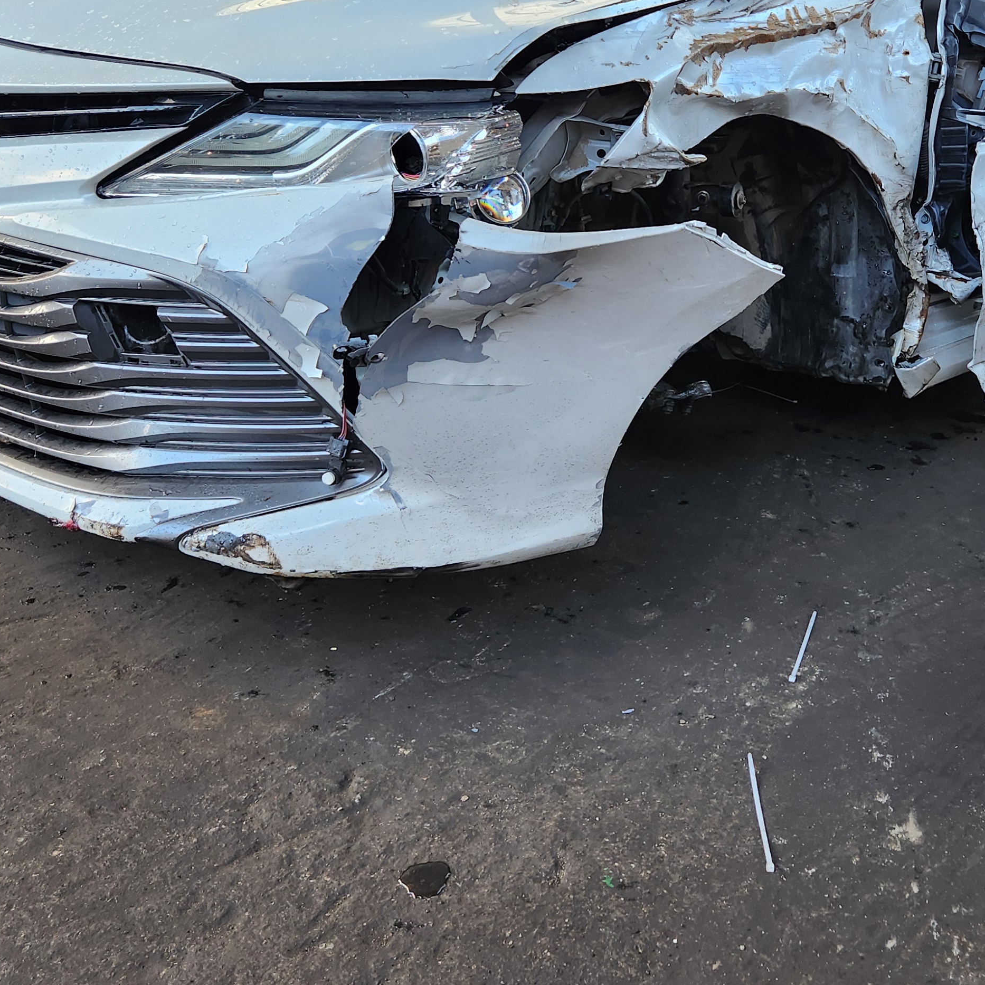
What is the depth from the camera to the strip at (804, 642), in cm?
190.1
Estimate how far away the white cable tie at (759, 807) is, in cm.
153.6
